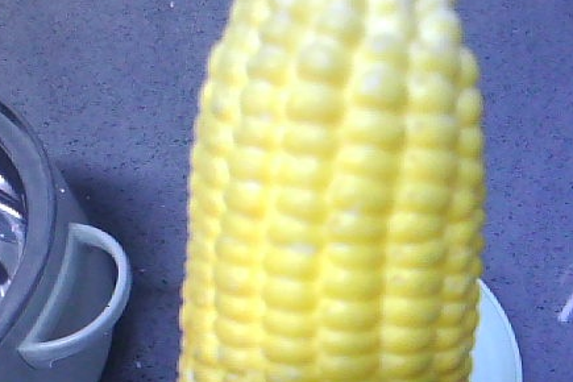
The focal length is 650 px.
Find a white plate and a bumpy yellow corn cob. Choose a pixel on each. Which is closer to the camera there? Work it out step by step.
White plate: at (497, 360), depth ~ 40.8 cm
Bumpy yellow corn cob: at (336, 212), depth ~ 8.3 cm
Comparison: 8.3 < 40.8
Closer: bumpy yellow corn cob
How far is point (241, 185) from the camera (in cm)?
8.6
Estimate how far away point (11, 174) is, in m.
0.370
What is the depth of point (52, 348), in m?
0.302
